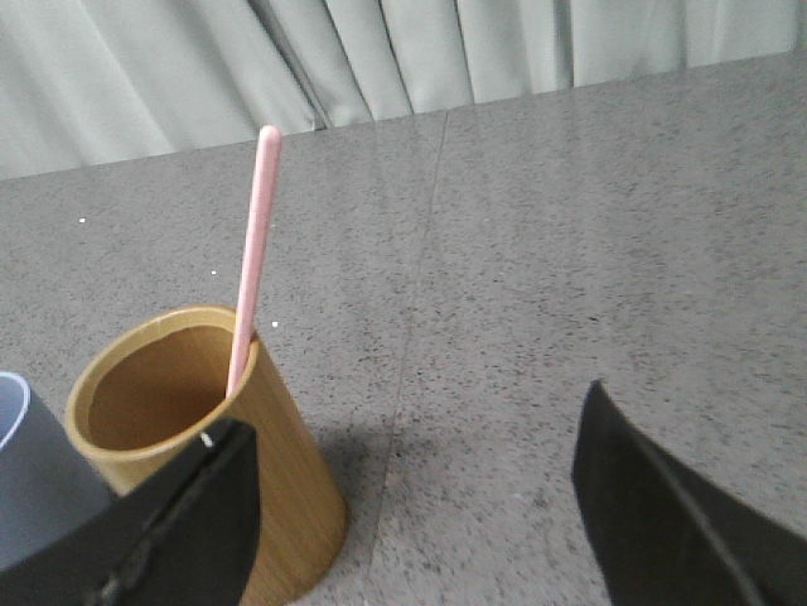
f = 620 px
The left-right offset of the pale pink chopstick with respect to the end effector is 49 mm left.
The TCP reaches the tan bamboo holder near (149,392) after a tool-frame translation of 121 mm left, 76 mm down and 157 mm forward.
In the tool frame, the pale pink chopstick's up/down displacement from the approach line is 39 mm up.
